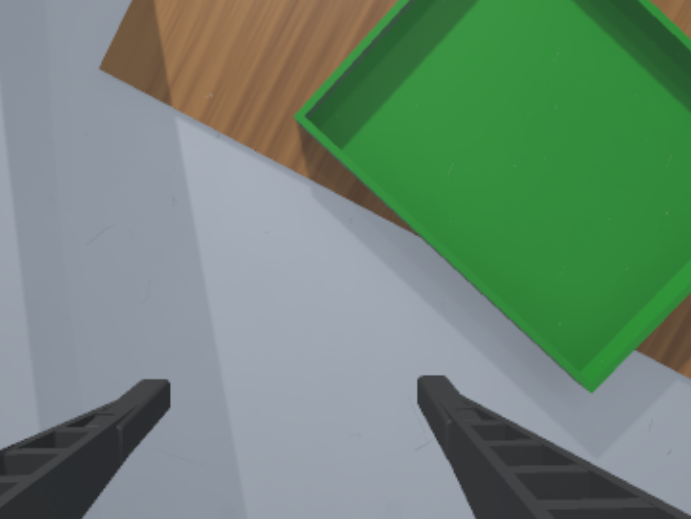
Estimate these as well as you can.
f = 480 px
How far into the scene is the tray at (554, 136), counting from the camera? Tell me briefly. The depth is 25.8cm.
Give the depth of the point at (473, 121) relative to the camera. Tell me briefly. It's 25.8cm away.
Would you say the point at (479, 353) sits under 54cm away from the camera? Yes
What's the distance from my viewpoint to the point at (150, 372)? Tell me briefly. Looks like 27.9cm.
